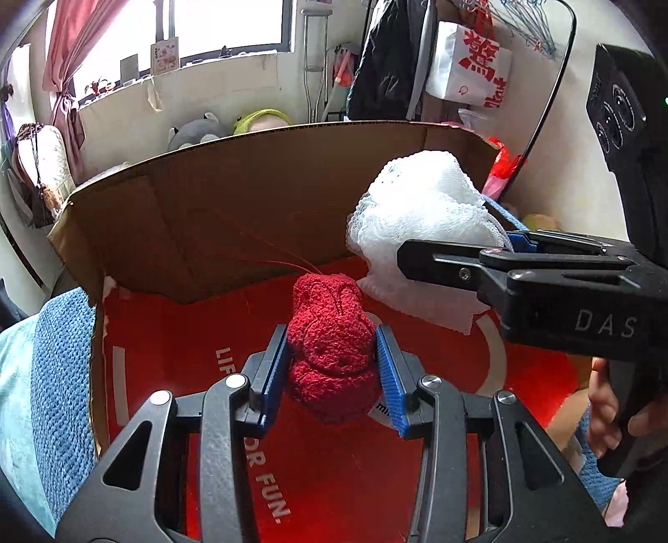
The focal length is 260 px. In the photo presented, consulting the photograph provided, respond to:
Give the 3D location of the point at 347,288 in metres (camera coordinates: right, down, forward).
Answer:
(0.007, 0.010, 0.123)

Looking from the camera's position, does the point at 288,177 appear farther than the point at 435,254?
Yes

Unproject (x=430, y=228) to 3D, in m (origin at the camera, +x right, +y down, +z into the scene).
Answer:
(0.045, -0.018, 0.110)

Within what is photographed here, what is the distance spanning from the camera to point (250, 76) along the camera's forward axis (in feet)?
3.968

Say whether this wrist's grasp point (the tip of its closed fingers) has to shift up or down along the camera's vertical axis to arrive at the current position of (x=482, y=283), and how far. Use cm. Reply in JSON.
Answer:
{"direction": "up", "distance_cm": 2.9}

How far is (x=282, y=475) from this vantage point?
0.382 ft

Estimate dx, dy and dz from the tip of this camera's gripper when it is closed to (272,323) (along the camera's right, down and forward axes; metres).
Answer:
(-0.045, 0.008, 0.061)

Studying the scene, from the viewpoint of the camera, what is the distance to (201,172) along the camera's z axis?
0.147 metres

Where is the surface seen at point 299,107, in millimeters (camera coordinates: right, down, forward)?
(-210, -1048, 1462)

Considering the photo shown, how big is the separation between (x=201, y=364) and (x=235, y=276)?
83mm

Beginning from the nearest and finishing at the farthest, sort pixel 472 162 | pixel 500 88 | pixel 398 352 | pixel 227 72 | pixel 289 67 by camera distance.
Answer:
pixel 398 352 → pixel 472 162 → pixel 500 88 → pixel 227 72 → pixel 289 67

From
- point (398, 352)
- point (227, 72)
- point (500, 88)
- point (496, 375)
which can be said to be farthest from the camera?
point (227, 72)

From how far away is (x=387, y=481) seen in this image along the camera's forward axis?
116 mm

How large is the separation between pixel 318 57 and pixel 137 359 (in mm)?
1755

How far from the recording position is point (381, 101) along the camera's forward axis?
33.90 inches

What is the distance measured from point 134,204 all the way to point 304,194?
0.129 meters

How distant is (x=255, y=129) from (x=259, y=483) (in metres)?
1.610

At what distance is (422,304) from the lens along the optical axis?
0.430 feet

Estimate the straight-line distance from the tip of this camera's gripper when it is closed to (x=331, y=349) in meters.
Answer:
0.030

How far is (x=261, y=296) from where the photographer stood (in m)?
0.208

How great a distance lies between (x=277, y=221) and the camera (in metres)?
0.196

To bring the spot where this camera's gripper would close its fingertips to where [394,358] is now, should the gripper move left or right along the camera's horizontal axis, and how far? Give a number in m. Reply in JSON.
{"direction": "right", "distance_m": 0.024}

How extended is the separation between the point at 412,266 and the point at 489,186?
0.761 m

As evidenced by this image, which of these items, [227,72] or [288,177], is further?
[227,72]

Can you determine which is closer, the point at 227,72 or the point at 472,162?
the point at 472,162

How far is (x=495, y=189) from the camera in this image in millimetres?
676

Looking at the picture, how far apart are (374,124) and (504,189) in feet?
2.492
